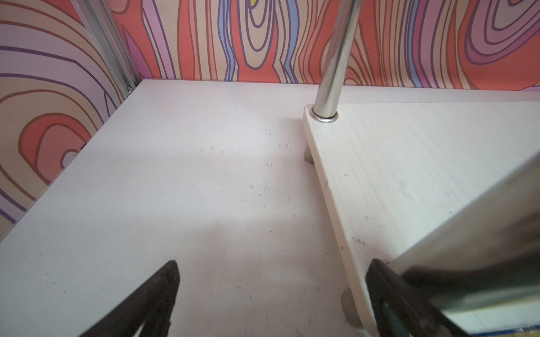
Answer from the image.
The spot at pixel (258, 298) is 0.0 cm above the table.
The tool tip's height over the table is 8.0 cm.
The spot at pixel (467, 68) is 2.2 cm above the table.
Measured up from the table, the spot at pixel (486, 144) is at 6.2 cm.
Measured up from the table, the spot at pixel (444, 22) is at 9.9 cm.
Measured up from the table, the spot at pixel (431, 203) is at 6.2 cm.
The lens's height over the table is 18.4 cm.
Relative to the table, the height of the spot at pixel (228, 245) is 0.0 cm.
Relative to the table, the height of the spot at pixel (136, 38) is 5.8 cm.
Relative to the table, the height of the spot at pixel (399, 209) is 6.3 cm.
